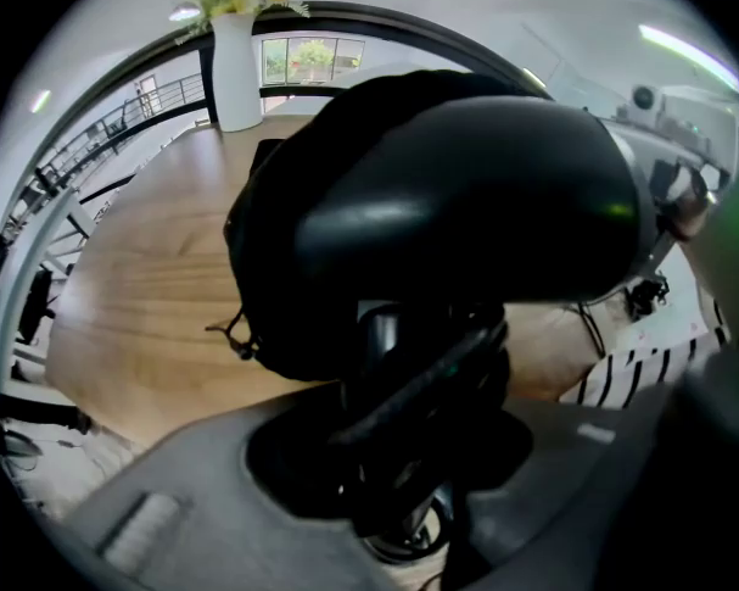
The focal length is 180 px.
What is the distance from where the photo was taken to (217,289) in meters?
0.12

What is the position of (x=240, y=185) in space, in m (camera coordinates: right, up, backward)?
(-0.154, 0.128, -0.174)

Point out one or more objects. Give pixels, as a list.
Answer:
- hair dryer (470, 201)

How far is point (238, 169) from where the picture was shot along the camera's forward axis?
0.19 meters

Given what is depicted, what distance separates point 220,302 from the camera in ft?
0.40

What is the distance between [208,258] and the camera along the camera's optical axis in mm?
133

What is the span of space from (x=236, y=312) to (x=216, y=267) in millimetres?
50

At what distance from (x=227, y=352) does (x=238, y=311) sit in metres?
0.03

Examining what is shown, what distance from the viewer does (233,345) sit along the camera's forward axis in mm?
109

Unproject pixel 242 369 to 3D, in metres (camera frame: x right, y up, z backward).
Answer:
(-0.086, -0.050, -0.107)

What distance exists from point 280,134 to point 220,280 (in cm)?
28.5

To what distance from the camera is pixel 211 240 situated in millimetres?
141

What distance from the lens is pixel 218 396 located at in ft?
0.32

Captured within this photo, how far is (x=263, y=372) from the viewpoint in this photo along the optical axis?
0.11 meters
